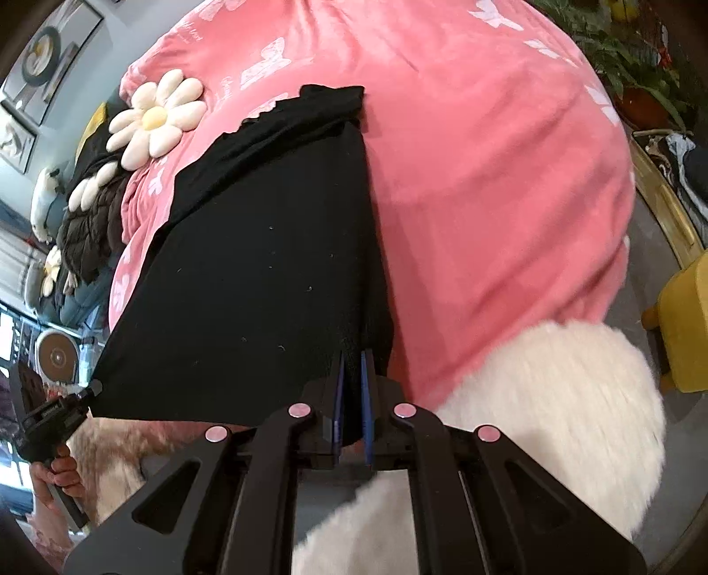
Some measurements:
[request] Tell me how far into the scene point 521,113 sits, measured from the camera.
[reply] 23 cm.
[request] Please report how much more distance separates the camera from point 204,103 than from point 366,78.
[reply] 41 cm.
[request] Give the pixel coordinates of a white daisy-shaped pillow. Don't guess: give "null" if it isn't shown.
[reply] 155,117
